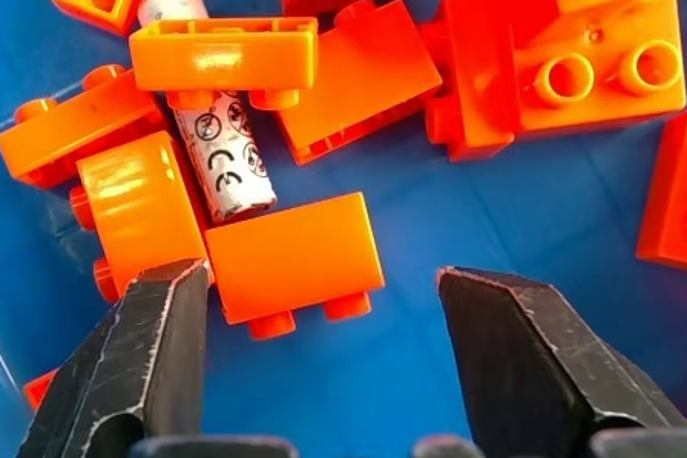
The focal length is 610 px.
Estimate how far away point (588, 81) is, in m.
0.107
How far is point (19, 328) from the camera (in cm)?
12.2
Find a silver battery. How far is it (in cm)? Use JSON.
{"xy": [216, 132], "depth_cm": 11.3}
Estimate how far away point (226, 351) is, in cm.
12.5
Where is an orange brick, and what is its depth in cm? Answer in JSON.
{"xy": [287, 261], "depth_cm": 11.0}
